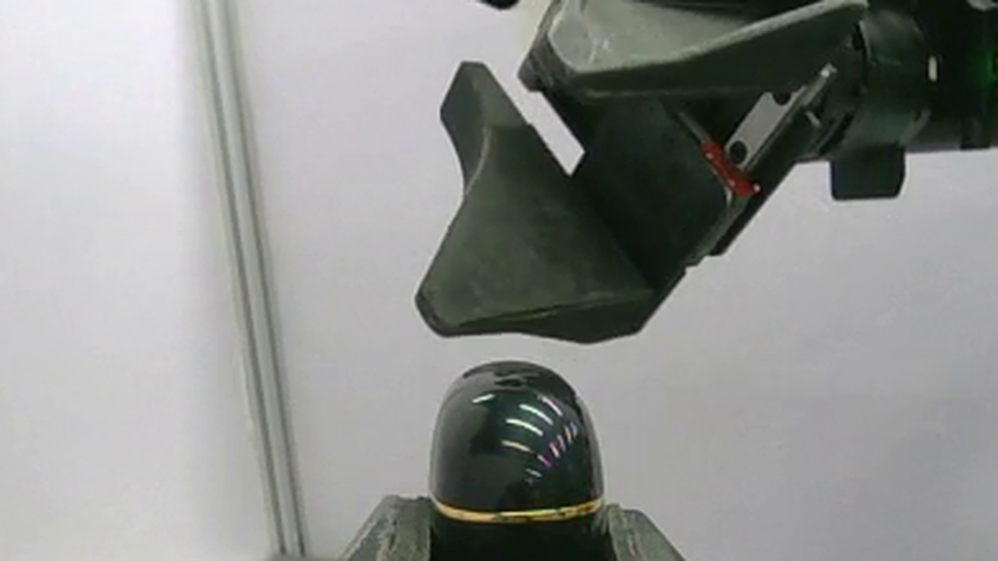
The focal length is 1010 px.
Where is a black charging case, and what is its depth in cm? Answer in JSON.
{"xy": [518, 528], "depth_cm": 11.8}
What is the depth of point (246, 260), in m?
1.021
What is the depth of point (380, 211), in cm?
96.4
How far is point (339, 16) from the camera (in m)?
0.934
